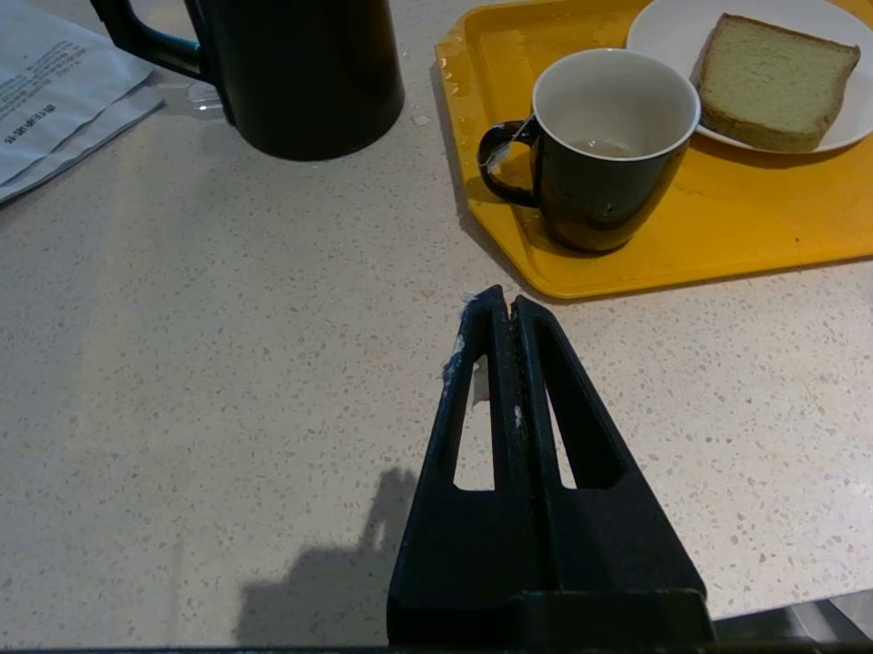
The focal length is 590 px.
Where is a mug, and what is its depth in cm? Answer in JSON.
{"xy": [608, 128], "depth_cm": 37.5}
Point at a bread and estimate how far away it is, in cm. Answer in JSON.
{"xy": [774, 74], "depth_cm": 44.1}
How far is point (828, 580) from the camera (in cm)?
29.1
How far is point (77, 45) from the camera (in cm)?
49.9
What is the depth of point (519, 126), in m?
0.322
